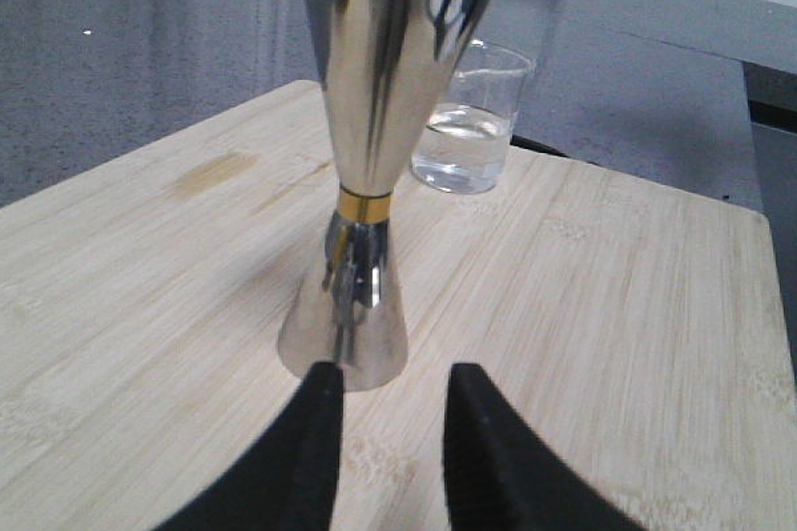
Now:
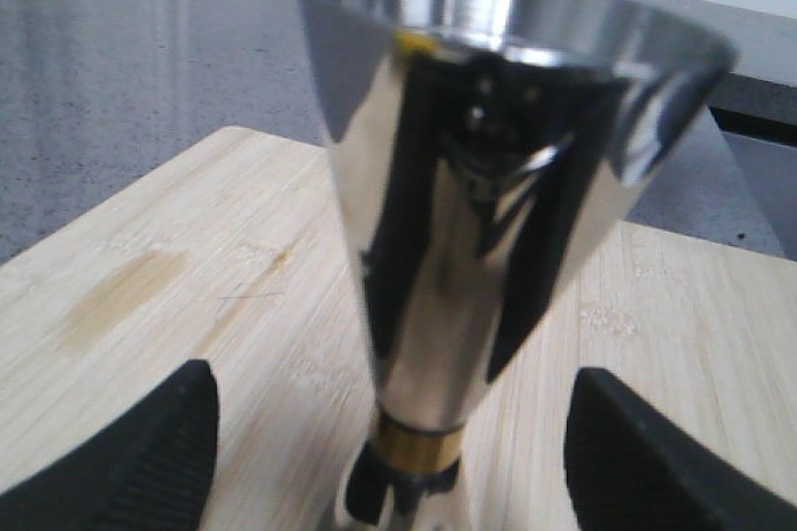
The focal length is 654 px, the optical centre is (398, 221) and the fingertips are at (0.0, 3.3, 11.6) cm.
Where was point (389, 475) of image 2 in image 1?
[342, 222]
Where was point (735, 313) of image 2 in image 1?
[674, 235]
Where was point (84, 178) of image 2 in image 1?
[191, 110]
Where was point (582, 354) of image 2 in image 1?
[533, 244]
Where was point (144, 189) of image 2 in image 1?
[234, 115]
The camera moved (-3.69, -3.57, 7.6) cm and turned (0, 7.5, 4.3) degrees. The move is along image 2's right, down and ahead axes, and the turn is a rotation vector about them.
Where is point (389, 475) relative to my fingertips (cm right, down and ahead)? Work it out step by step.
Match in image 1: (342, 222)
Lens distortion: small
Corrected for the turn = (342, 222) rotated by (0, -7.5, -4.3) degrees = (255, 230)
Parallax in y = 230 - 475 = -245 px
Pixels from centre = 230 - 221 = 9 px
Depth = (focal length × move down - pixels from centre × move ahead) / parallax = (654 × (-3.57) - 9 × 7.6) / (-245) = (-2334.78 - 68.4) / (-245) = -2403.18 / (-245) = 9.8 cm
Right of the camera = (x - centre x) × depth / focal length = (389 - 398) × 9.8 / 654 = -0.1 cm
Down from the camera = (y - centre y) × depth / focal length = (475 - 221) × 9.8 / 654 = 3.8 cm
From the fingertips = (right, down, depth) - fingertips = (-0.1, 3.8, 9.8) - (0.0, 3.3, 11.6) = (-0.1, 0.5, -1.8) cm
Between the fingers? yes
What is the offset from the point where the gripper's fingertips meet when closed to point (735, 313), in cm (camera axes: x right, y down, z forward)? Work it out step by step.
Match in image 1: (674, 235)
Lens distortion: small
Corrected for the turn = (674, 235) rotated by (0, -7.5, -4.3) degrees = (578, 218)
Parallax in x = 578 - 735 = -157 px
Pixels from centre = 578 - 398 = 180 px
Depth = (focal length × move right - pixels from centre × move ahead) / parallax = (654 × (-3.69) - 180 × 7.6) / (-157) = (-2413.26 - 1368) / (-157) = -3781.26 / (-157) = 24.1 cm
Right of the camera = (x - centre x) × depth / focal length = (735 - 398) × 24.1 / 654 = 12.4 cm
Down from the camera = (y - centre y) × depth / focal length = (313 - 221) × 24.1 / 654 = 3.4 cm
From the fingertips = (right, down, depth) - fingertips = (12.4, 3.4, 24.1) - (0.0, 3.3, 11.6) = (12.4, 0.1, 12.5) cm
Between the fingers? no
